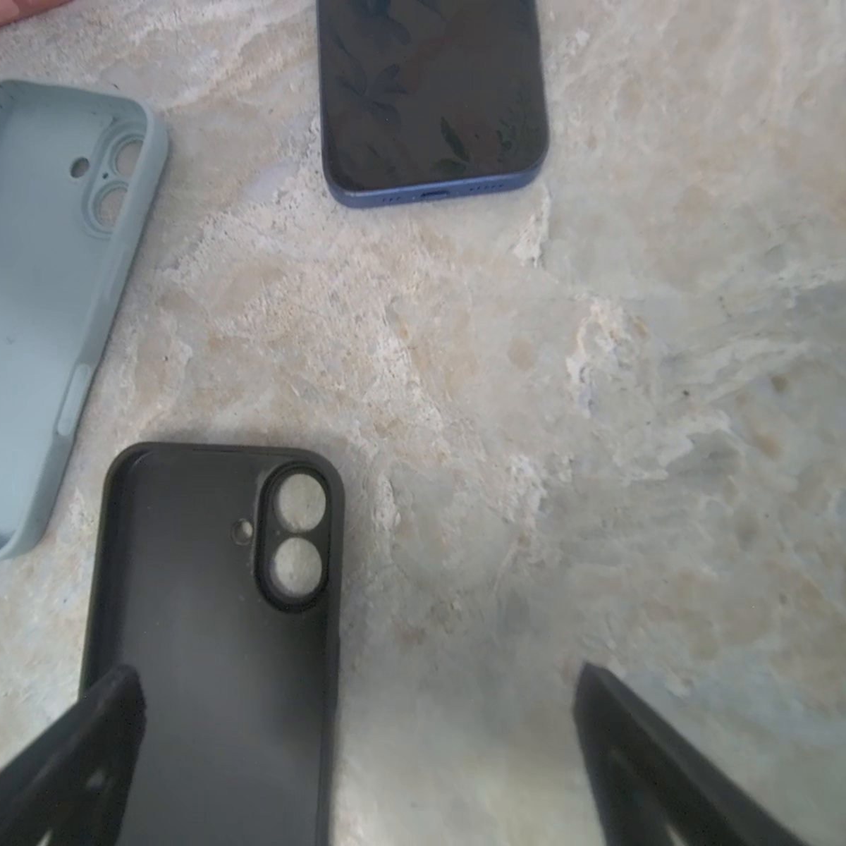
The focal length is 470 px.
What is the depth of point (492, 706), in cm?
13.1
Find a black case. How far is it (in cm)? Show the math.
Pixel: (224, 584)
Edges: (84, 641), (339, 652)
Size in the image = √((339 - 84)² + (652 - 641)²) = 255 px
Real size ≈ 7.8 cm
Distance = focal length × real size / size in the image = 470 × 7.8 / 255 = 14.4 cm
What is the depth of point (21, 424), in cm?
16.0
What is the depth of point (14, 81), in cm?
17.0
